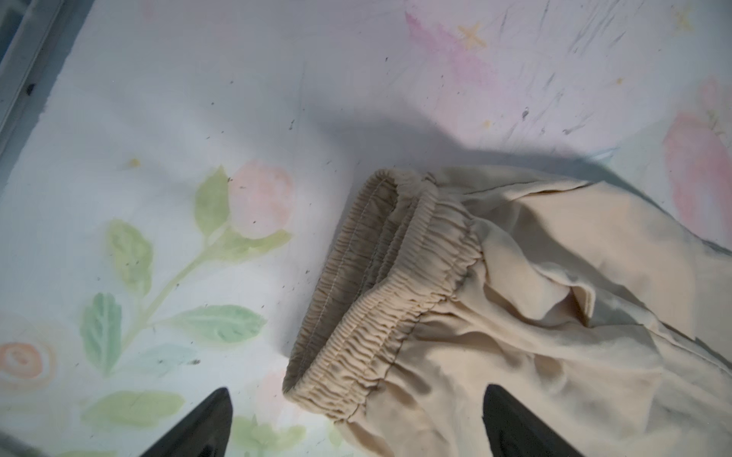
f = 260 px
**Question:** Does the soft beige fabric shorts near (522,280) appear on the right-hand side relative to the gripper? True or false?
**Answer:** True

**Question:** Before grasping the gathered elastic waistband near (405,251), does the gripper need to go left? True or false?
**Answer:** False

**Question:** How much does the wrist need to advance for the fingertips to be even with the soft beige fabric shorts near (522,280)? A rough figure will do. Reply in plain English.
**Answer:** Moving straight along its axis, the tool tip reaches the level of the soft beige fabric shorts near (522,280) after 0.05 meters.

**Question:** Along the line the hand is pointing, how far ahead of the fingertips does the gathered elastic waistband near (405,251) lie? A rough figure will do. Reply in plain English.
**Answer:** The forward distance from the fingertips along the gripper's axis to the gathered elastic waistband near (405,251) is 0.05 meters.

